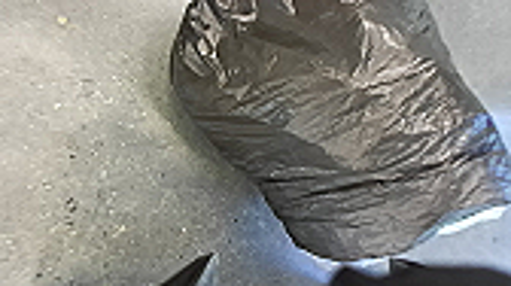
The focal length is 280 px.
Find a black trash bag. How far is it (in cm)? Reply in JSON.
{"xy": [333, 104], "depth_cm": 21.8}
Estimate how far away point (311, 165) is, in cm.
23.9
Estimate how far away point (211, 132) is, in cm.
27.0
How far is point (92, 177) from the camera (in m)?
0.338
